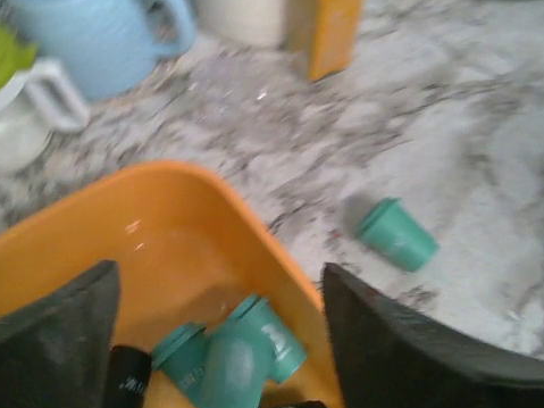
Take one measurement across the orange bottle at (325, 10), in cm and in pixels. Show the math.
True size ≈ 5.4 cm
Opposite edges: (288, 5), (360, 15)
Size in pixels = sqrt((360 - 288)^2 + (15 - 5)^2) = 73 px
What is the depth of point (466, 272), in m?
0.273
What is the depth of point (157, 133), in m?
0.349
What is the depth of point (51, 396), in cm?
9.4
